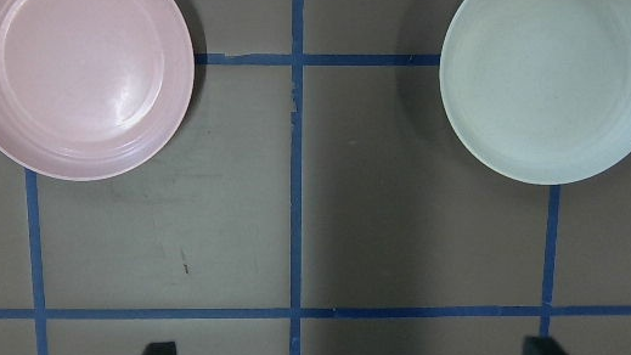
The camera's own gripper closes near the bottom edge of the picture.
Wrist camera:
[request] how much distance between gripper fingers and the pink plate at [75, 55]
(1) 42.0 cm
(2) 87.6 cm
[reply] (1) 42.0 cm
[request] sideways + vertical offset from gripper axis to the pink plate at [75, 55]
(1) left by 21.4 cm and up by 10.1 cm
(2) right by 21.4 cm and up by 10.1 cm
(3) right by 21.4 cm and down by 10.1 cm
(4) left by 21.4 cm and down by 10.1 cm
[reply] (1) left by 21.4 cm and up by 10.1 cm
